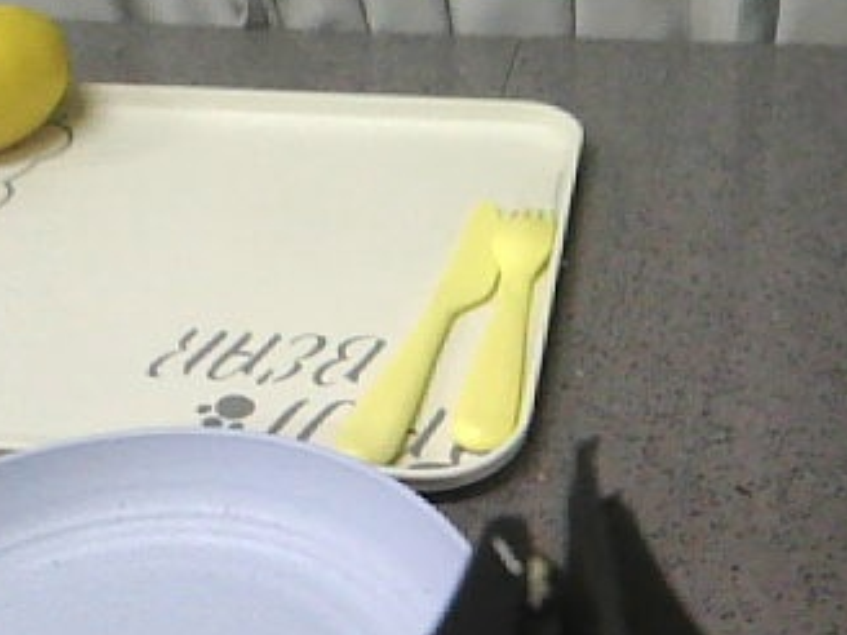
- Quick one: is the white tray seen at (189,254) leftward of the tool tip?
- Yes.
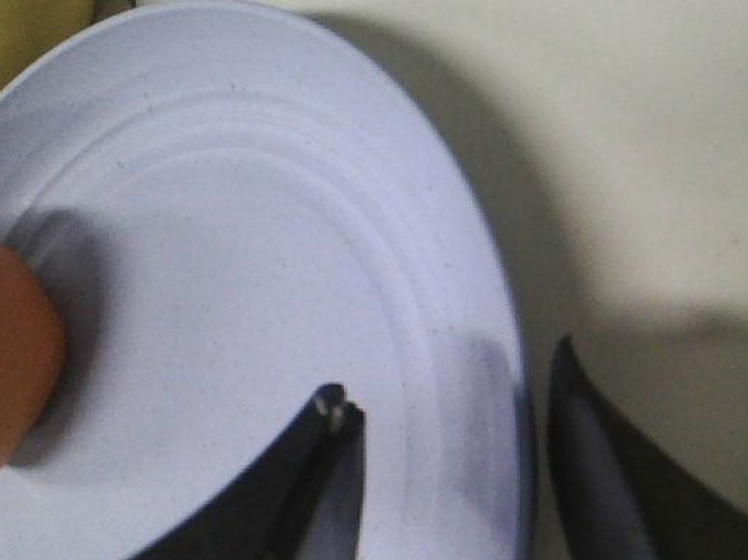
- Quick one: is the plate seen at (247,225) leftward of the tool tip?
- Yes.
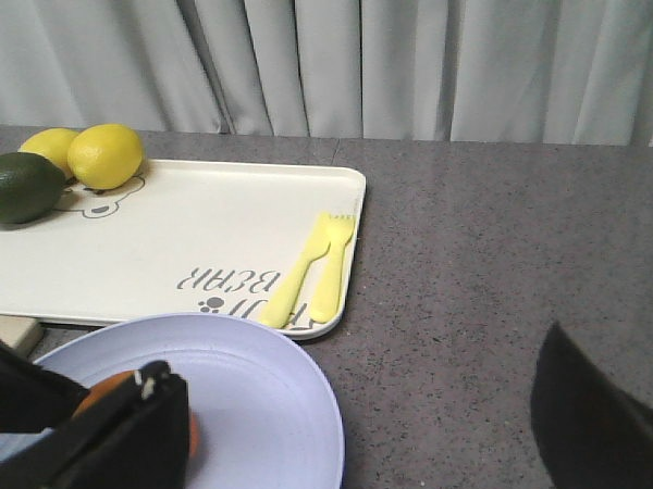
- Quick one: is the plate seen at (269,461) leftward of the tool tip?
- Yes.
